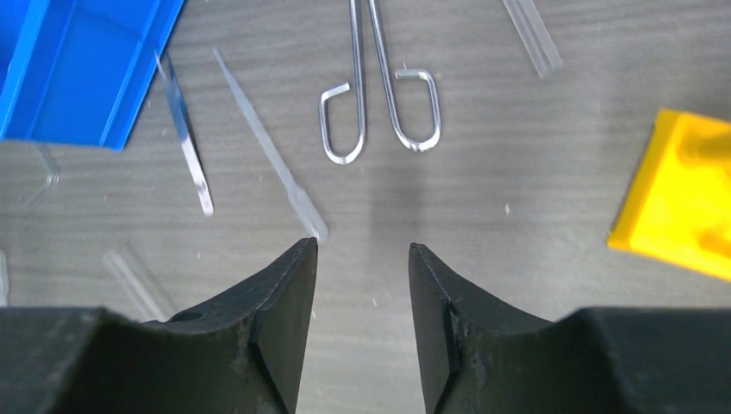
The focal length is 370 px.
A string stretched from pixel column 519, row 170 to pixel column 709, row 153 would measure 9 cm.
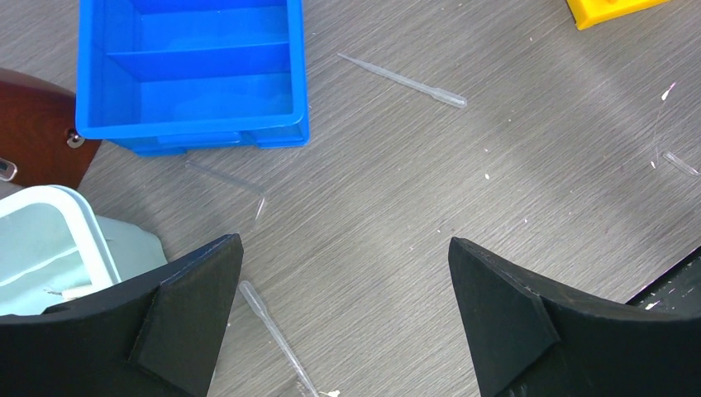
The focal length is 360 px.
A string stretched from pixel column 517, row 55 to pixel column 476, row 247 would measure 37 cm.
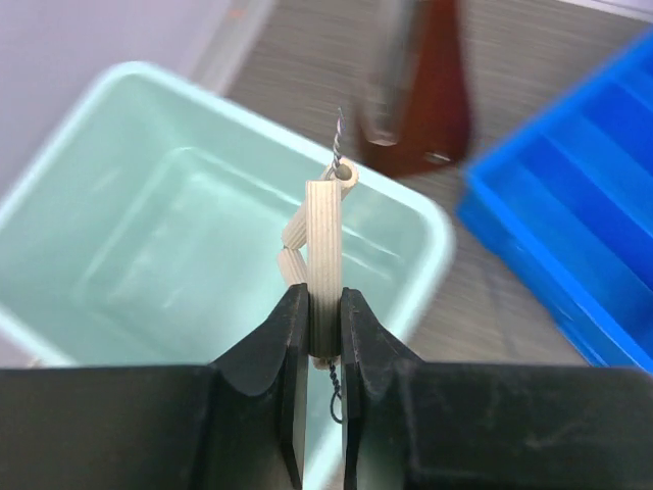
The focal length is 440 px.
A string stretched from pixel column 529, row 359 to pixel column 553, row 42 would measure 34 cm.
